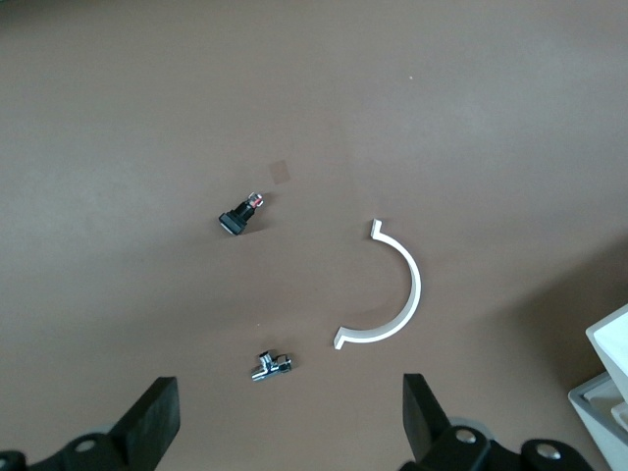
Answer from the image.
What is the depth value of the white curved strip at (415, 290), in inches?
Approximately 21.0 inches.
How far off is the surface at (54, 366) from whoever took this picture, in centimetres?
Approximately 57.5 centimetres.
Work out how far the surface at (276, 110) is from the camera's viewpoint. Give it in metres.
Approximately 0.512 metres.
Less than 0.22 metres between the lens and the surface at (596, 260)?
Nope.
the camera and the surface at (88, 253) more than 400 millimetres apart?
Yep.
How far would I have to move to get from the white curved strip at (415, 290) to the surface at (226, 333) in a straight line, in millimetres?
Approximately 283 millimetres.
